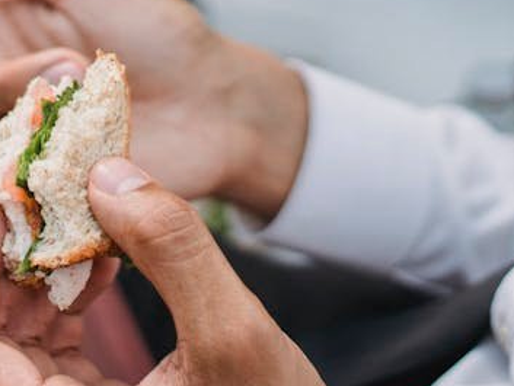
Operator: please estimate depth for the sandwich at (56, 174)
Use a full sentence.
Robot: The distance from the camera to the sandwich at (56, 174) is 43.6 cm.
